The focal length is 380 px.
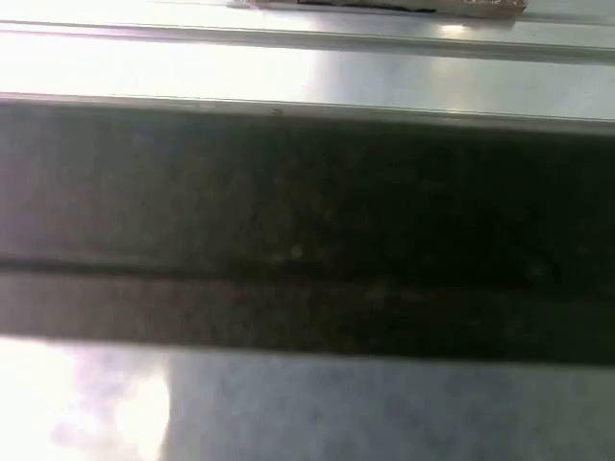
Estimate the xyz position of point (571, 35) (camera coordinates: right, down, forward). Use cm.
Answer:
(14.3, -10.7, 20.2)

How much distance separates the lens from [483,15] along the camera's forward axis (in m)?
0.201

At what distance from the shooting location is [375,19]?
20.4 centimetres

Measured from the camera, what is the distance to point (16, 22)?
0.200 meters

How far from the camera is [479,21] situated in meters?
0.203

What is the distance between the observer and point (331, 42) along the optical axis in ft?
0.658

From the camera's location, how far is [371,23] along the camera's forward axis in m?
0.203

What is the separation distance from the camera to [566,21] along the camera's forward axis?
204mm

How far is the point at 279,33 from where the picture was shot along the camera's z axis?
0.662 ft

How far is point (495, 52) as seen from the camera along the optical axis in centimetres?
20.1
